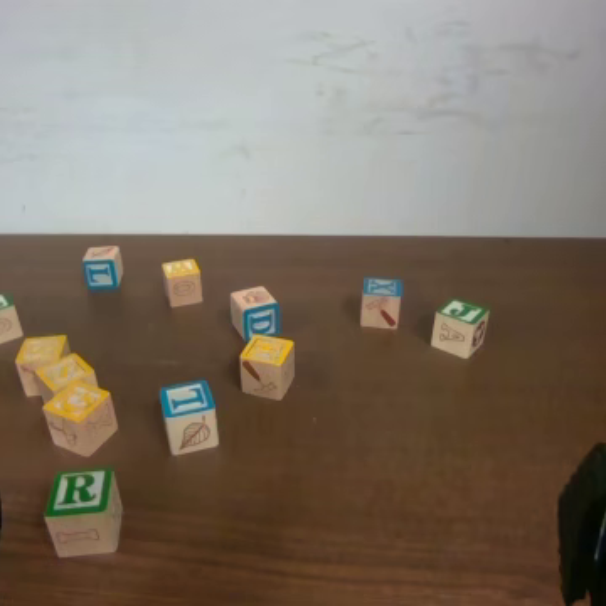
### Need the vertical delta between the gripper's pointing axis and the block at (85, 512) in tool coordinates. (in m) Tell me briefly.
Around 0.134 m down, I think.

### Would the cube at (460, 330) remain out ahead of the end effector after it moves 0.16 m forward?
Yes

### Is the cube at (460, 330) left or right of the gripper, and by how much in m? Tell me briefly.
Roughly 0.157 m to the right for the cube at (460, 330).

### Does the TCP fall short of the block at (85, 512) after 0.3 m along its heading?
No

### Is the block at (85, 512) leftward or rightward of the gripper? Tell me briefly.
The block at (85, 512)? left.

